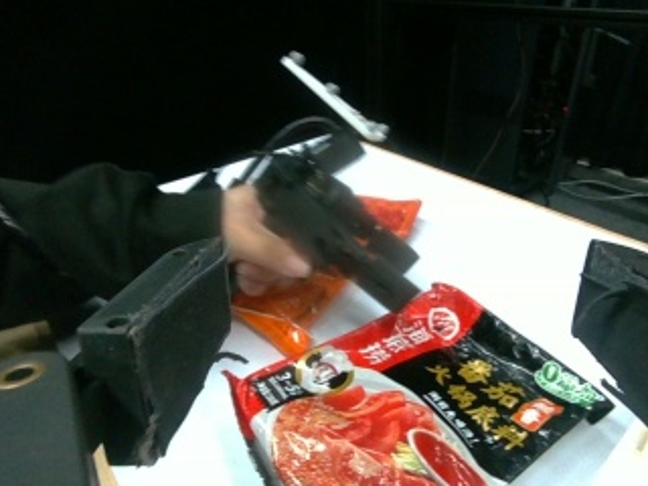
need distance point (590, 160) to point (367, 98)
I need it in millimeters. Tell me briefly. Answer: The real-world distance between point (590, 160) and point (367, 98) is approximately 1214 millimeters.
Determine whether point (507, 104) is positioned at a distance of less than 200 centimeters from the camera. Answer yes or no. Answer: yes
